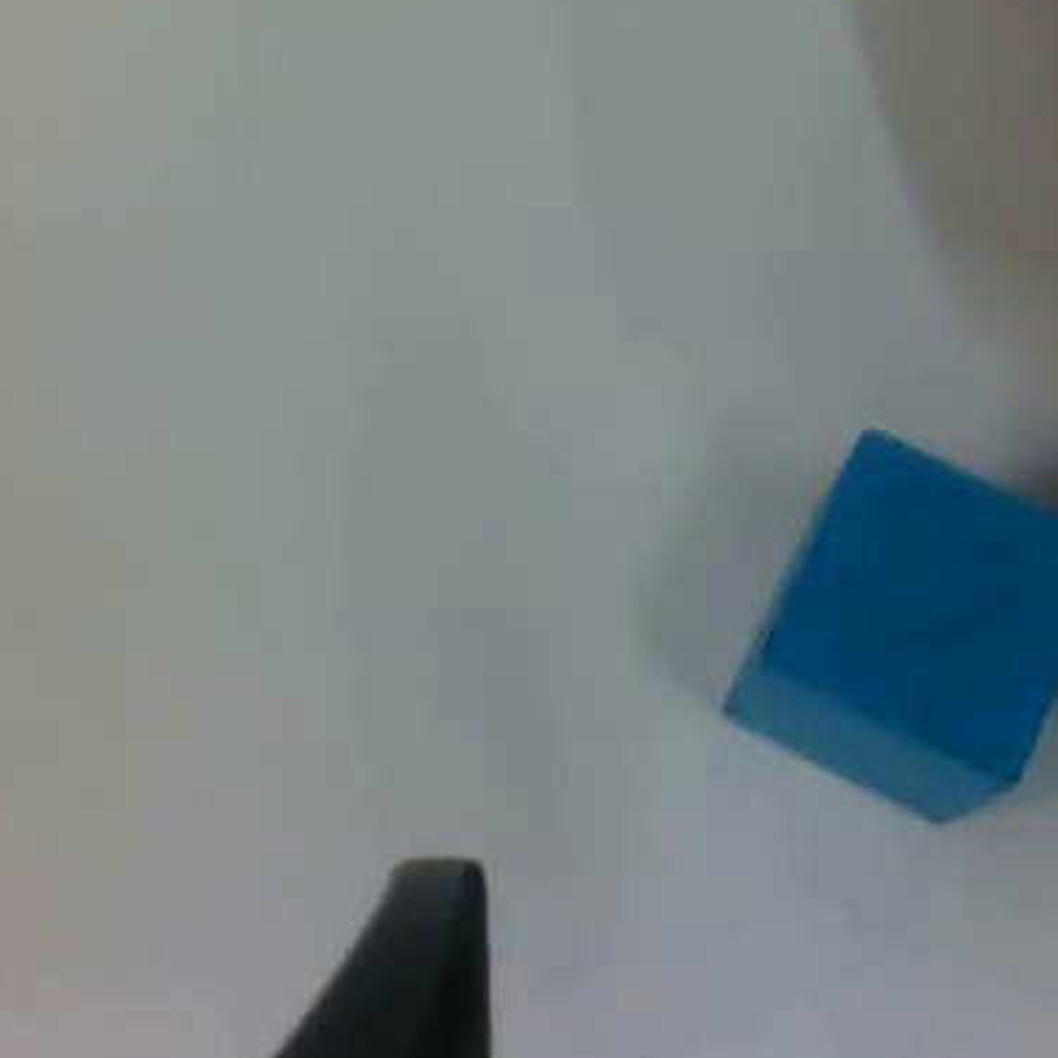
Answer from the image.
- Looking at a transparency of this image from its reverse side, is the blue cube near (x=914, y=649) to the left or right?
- Left
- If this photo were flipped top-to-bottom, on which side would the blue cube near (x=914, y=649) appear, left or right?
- Right
